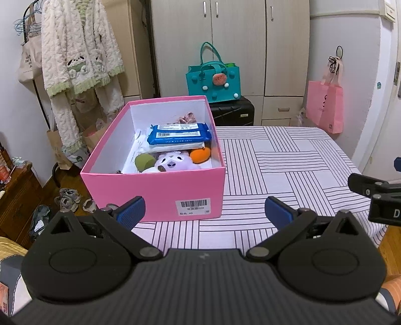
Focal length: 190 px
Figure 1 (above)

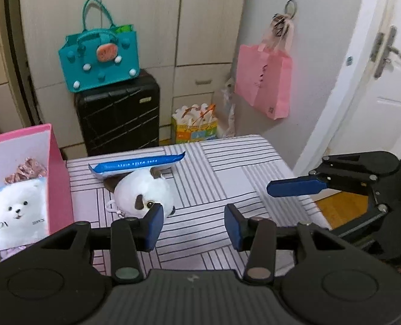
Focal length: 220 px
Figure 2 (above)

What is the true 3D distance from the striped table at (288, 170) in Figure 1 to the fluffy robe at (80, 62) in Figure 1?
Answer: The distance is about 103.5 cm.
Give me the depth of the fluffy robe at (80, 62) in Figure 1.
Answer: The fluffy robe at (80, 62) in Figure 1 sits about 73.6 cm away.
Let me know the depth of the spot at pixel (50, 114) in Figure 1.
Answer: It's roughly 108.2 cm from the lens.
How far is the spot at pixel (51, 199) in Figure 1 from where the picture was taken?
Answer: Estimated at 109.6 cm.
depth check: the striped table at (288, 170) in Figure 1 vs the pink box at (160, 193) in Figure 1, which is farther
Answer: The striped table, I'd say.
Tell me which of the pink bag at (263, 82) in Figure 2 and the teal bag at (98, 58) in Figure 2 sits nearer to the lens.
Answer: The teal bag is closest.
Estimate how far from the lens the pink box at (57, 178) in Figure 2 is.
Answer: About 24.4 cm.
